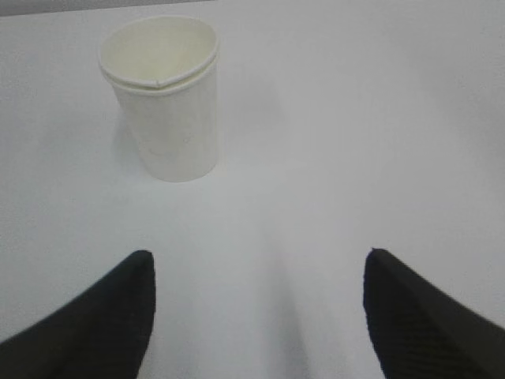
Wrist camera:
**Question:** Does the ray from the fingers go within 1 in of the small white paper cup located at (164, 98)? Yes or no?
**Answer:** No.

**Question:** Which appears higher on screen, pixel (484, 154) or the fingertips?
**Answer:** Pixel (484, 154).

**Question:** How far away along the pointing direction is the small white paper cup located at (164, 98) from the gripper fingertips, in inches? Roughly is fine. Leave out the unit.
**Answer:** 4

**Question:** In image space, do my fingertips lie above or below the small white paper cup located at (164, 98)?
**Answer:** Below.

